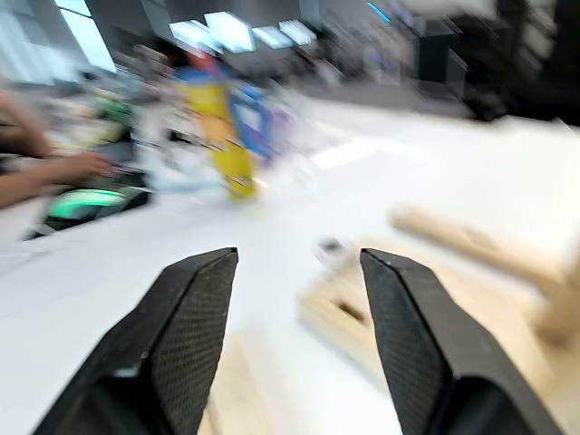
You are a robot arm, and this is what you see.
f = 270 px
What's the distance from my viewpoint to the spot at pixel x=219, y=347? Give it in cm. Roughly is fine.
9 cm from the camera.

Distance from the spot at pixel x=244, y=210 to the spot at pixel x=188, y=359? Give it in cm. Roughly is fine.
Somewhere around 44 cm.

What is the distance between the spot at pixel x=214, y=346 and the spot at pixel x=441, y=287, measured point to point? Give it in cm. Roughly is fine.
My estimate is 6 cm.

How far is the spot at pixel x=159, y=291 away from the spot at pixel x=219, y=347? Give it in cm. Roughly is fine.
3 cm or so.

So how far away from us is the spot at pixel x=188, y=359 in this picture? Give it in cm. Roughly is fine.
I'd say 6 cm.

Need depth of the spot at pixel x=65, y=207 from the camera. Give it in cm. Roughly is fine.
55 cm or so.

Which is more close to camera, the spot at pixel x=214, y=346 or the spot at pixel x=244, y=210?
The spot at pixel x=214, y=346 is nearer the lens.

